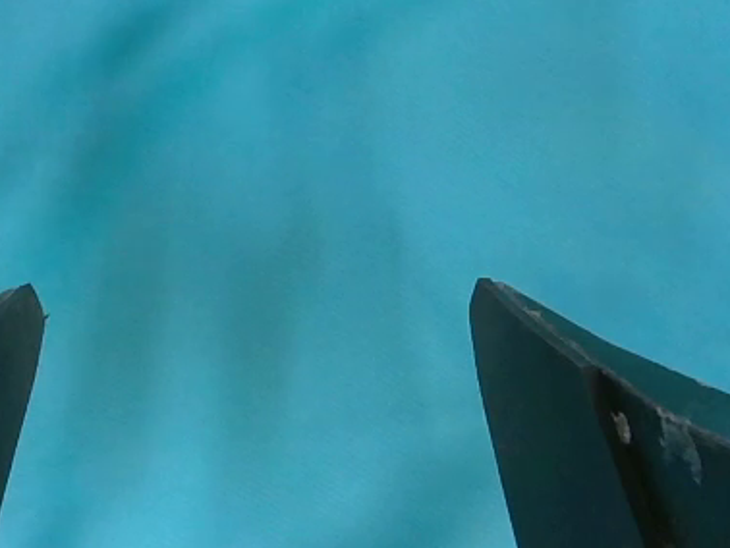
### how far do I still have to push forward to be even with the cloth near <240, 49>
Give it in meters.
Close to 0.074 m.

